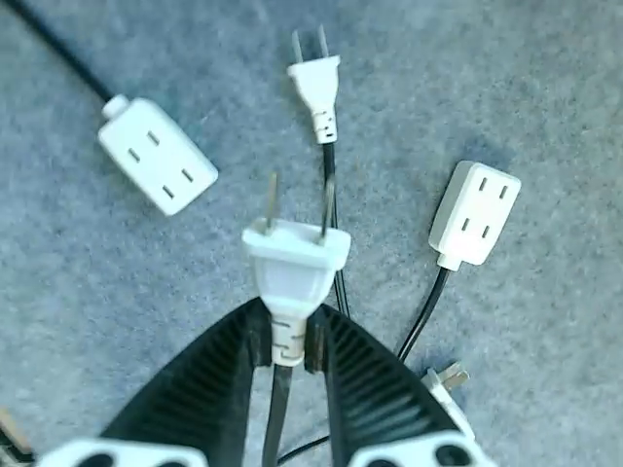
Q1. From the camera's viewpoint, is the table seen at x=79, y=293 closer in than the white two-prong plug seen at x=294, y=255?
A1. No.

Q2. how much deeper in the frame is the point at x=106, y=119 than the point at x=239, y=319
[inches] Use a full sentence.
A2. Subtracting the depth of the point at x=239, y=319 from that of the point at x=106, y=119 gives 3.6 in.

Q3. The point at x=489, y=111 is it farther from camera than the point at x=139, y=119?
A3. Yes.

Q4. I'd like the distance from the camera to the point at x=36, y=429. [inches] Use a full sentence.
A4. The depth at the point at x=36, y=429 is 9.3 in.

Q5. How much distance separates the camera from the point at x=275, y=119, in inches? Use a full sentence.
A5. The estimated depth of the point at x=275, y=119 from the camera is 8.6 in.

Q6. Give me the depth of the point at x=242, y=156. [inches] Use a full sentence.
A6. Seen from the camera, the point at x=242, y=156 lies at a depth of 8.7 in.

